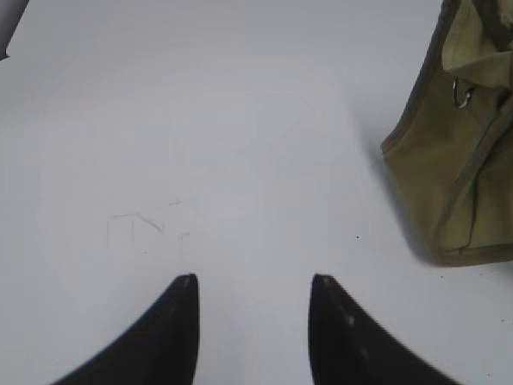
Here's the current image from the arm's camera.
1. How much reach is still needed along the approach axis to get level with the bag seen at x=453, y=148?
Roughly 25.0 centimetres.
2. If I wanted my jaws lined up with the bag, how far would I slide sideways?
17.0 centimetres to the right.
